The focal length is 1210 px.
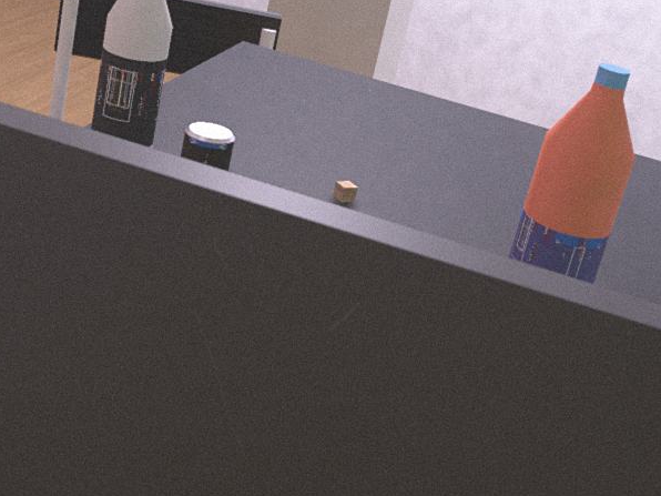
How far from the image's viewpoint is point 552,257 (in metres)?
1.16

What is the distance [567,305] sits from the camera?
1.264 ft

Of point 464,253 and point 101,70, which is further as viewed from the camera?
point 101,70

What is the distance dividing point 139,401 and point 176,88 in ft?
4.68

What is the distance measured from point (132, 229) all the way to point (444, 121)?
5.213 ft

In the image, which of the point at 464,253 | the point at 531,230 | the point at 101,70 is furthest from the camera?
the point at 101,70

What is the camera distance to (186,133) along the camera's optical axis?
4.122 ft

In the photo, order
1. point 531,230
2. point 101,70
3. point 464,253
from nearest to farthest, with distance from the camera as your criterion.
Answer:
point 464,253 → point 531,230 → point 101,70

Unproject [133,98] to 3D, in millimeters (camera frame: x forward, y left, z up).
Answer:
(1406, 230, 175)

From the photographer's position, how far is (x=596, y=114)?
1.13 meters

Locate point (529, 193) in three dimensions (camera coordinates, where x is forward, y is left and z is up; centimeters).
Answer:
(118.1, -19.5, 5.3)

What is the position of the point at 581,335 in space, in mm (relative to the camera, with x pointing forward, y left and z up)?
(388, -81, -28)

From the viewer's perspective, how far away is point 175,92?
180.4 centimetres

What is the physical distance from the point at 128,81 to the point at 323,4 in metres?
1.39

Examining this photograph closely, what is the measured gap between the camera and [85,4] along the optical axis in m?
2.29

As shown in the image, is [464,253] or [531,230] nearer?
[464,253]

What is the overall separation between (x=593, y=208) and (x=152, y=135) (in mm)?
567

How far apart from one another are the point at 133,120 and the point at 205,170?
102.3 cm

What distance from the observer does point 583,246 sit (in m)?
1.16

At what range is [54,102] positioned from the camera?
234.8cm

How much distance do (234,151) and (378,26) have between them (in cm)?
116.1

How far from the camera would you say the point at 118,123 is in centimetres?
141.7
